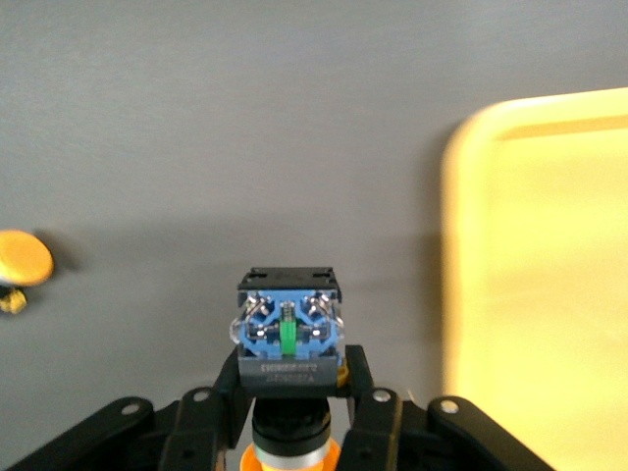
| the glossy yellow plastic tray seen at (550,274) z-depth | 25.5 cm. |
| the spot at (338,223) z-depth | 25.2 cm. |
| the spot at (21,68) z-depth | 23.0 cm. |
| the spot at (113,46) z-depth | 22.5 cm. |
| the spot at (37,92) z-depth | 23.4 cm. |
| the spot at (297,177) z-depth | 24.4 cm. |
